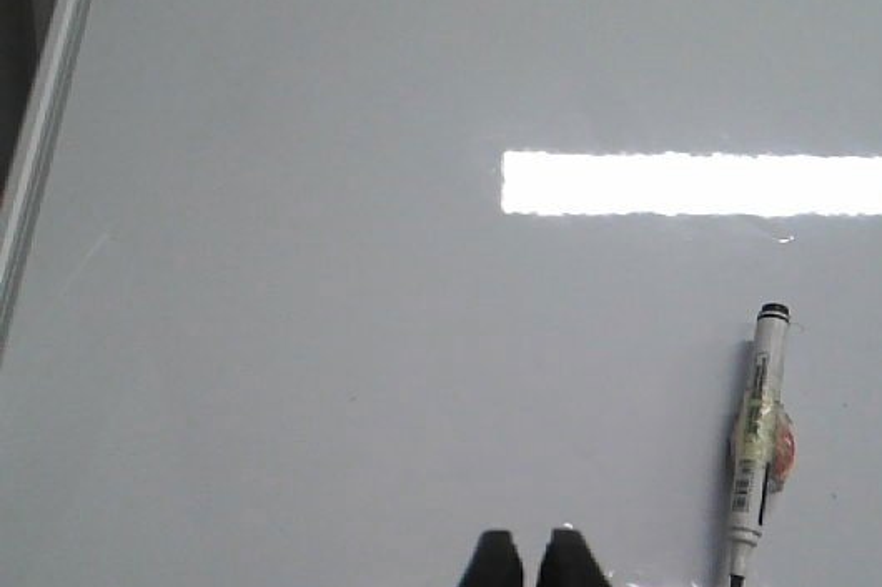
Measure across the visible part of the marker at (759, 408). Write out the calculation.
True size ≈ 13.9 cm
Endpoints: (729, 586), (777, 302)
Apparent size = √((777 - 729)² + (586 - 302)²) = 288 px
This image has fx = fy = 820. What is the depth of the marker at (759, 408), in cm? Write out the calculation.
Depth = focal length × true size / apparent size = 820 × 13.9 / 288 = 39.6 cm
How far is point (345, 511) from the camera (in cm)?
36.1
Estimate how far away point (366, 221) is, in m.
0.420
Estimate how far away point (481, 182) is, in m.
0.436
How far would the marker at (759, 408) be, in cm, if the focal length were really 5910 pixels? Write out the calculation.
Depth = focal length × true size / apparent size = 5910 × 13.9 / 288 = 285.2 cm
